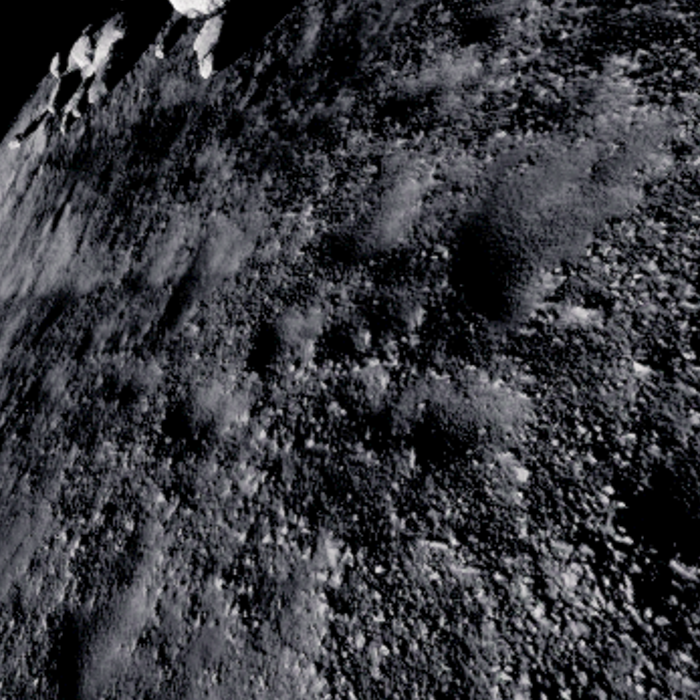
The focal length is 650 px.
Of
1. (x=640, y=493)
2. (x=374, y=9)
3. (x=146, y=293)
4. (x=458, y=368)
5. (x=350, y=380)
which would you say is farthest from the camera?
(x=374, y=9)

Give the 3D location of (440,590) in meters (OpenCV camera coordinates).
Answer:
(0.43, 1.15, 3.04)

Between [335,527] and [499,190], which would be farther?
[499,190]

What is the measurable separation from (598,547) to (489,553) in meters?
0.47

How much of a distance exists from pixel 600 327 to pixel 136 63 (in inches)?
612

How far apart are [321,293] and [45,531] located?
3.49 m

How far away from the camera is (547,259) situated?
14.2ft

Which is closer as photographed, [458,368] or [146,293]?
[458,368]

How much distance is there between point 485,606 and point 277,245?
4.87 metres

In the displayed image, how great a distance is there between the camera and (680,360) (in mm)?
3282

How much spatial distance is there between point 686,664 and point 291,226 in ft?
18.4

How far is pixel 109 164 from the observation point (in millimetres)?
13492

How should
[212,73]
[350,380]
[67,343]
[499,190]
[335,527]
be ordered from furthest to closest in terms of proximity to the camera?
[212,73]
[67,343]
[499,190]
[350,380]
[335,527]

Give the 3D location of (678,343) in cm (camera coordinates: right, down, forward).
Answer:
(149, 1, 335)

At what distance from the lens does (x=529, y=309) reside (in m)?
4.10

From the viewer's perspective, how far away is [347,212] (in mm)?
6466

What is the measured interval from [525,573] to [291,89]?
8585 mm

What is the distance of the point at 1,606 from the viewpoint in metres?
5.28

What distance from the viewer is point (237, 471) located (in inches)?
182

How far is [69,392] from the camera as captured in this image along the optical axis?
779 cm

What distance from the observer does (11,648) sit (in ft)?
15.5

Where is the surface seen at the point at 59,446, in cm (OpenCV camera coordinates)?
(-331, 109, 687)

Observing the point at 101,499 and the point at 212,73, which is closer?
the point at 101,499
